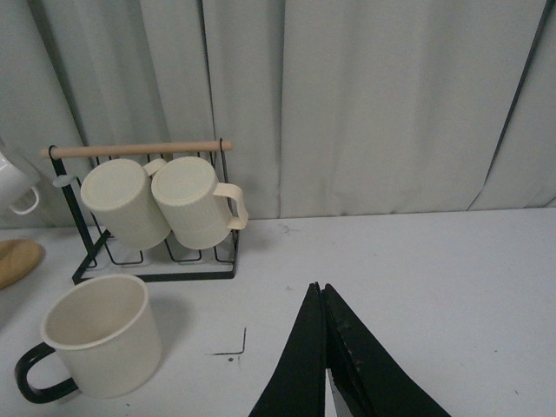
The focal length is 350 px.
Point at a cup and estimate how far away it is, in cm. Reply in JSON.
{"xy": [99, 327], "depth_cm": 37.7}
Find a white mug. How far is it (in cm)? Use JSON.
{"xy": [116, 195], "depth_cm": 38.6}
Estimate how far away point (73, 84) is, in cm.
46.3
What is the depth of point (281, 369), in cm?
6.7
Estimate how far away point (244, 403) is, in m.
0.333
